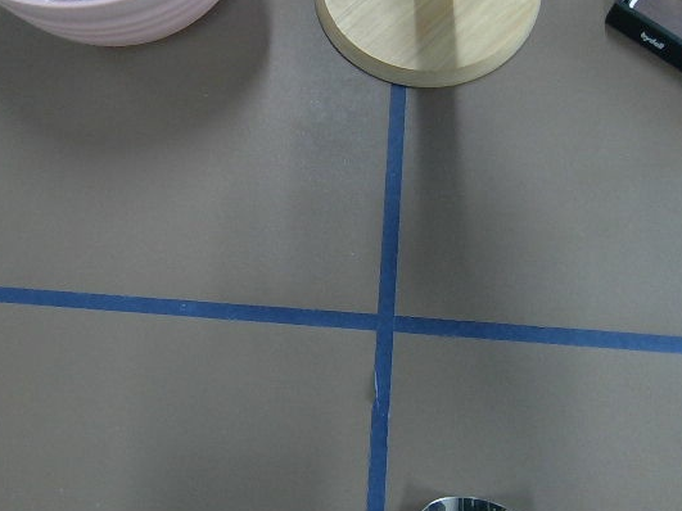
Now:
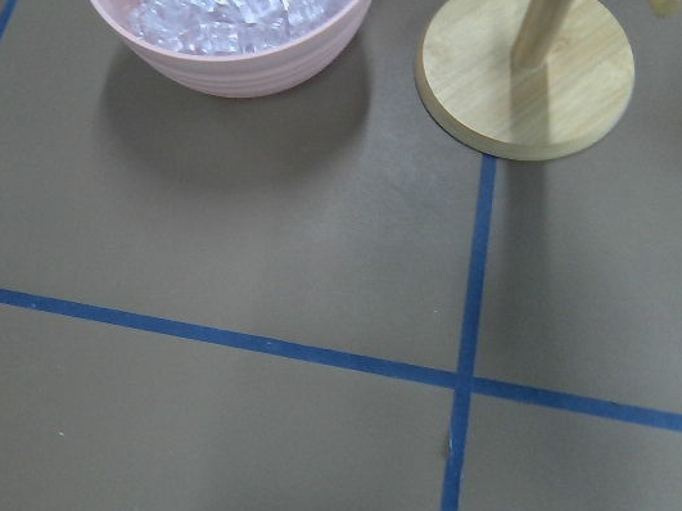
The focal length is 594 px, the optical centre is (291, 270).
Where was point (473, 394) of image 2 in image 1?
[395, 334]
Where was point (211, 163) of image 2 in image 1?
[106, 120]
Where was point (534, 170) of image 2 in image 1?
[445, 96]
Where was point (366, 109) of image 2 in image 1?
[266, 46]
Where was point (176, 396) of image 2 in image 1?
[93, 369]
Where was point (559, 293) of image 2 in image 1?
[476, 222]
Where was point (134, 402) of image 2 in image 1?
[49, 381]
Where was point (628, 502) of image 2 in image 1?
[554, 424]
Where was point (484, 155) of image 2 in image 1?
[393, 86]
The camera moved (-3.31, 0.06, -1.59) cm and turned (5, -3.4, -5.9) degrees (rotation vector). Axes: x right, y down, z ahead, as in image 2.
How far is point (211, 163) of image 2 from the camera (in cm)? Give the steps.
Same point in image 1: (106, 120)
Lens distortion: small
Corrected for the turn = (106, 120) rotated by (-5, 3.4, 5.9) degrees = (160, 160)
Shift in x = 160 − 211 = -51 px
Pixels from centre = 160 − 291 = -131 px
Depth = (focal length × move right − pixels from centre × move ahead) ÷ shift = (594 × (-3.31) − (-131) × (-1.59)) ÷ (-51) = (-1966.14 − 208.29) ÷ (-51) = -2174.43 ÷ (-51) = 42.6 cm
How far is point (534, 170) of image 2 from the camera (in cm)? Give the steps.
Same point in image 1: (445, 96)
Lens distortion: small
Corrected for the turn = (445, 96) rotated by (-5, 3.4, 5.9) degrees = (494, 167)
Shift in x = 494 − 534 = -40 px
Pixels from centre = 494 − 291 = 203 px
Depth = (focal length × move right − pixels from centre × move ahead) ÷ shift = (594 × (-3.31) − 203 × (-1.59)) ÷ (-40) = (-1966.14 − (-322.77)) ÷ (-40) = -1643.37 ÷ (-40) = 41.1 cm
